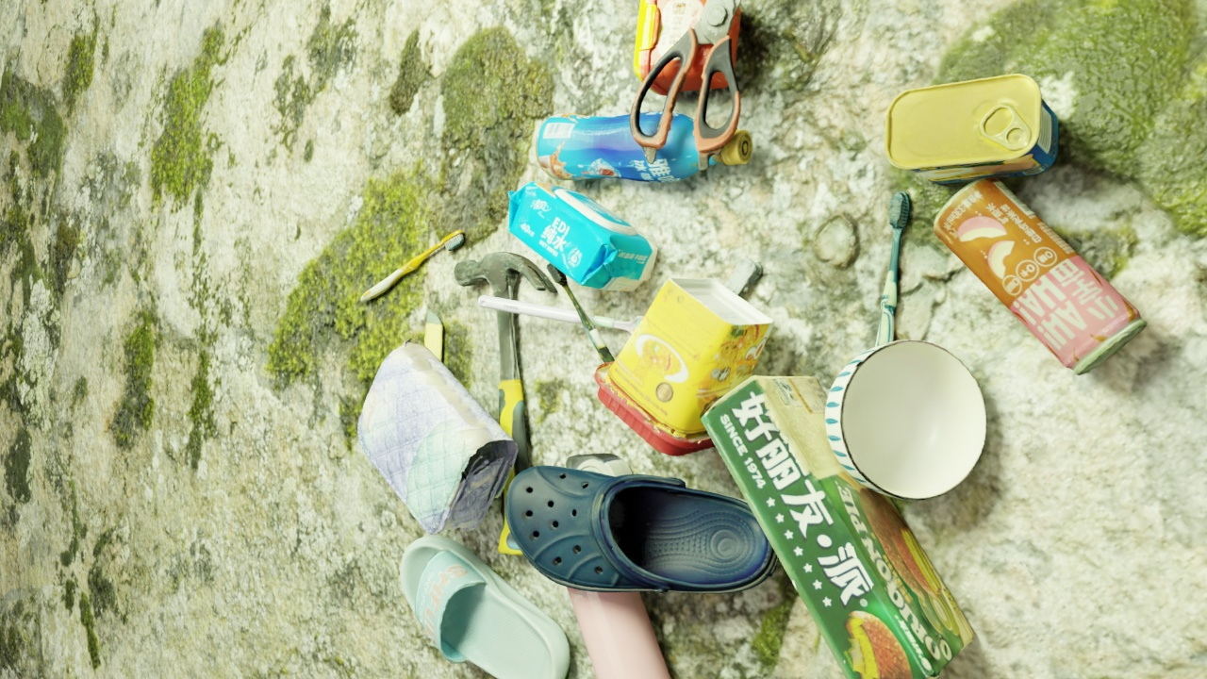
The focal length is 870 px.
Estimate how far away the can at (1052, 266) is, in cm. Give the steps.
Edges: (956, 192), (1116, 351)
Physical size across the line of sight ≈ 15.9 cm
Size in the image = √((1116 - 956)² + (351 - 192)²) = 226 px
Depth = focal length × physical size / size in the image = 870 × 15.9 / 226 = 61.2 cm
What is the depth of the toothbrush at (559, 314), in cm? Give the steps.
Edges: (477, 302), (636, 325)
Physical size across the line of sight ≈ 16.0 cm
Size in the image = √((636 - 477)² + (325 - 302)²) = 161 px
Depth = focal length × physical size / size in the image = 870 × 16.0 / 161 = 86.5 cm
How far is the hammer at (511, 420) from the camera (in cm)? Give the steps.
Edges: (471, 260), (518, 556)
Physical size across the line of sight ≈ 32.0 cm
Size in the image = √((518 - 471)² + (556 - 260)²) = 300 px
Depth = focal length × physical size / size in the image = 870 × 32.0 / 300 = 92.8 cm
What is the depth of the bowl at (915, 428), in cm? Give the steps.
Edges: (824, 419), (986, 419)
Physical size across the line of sight ≈ 12.1 cm
Size in the image = 986 - 824 = 162 px
Depth = focal length × physical size / size in the image = 870 × 12.1 / 162 = 65.0 cm
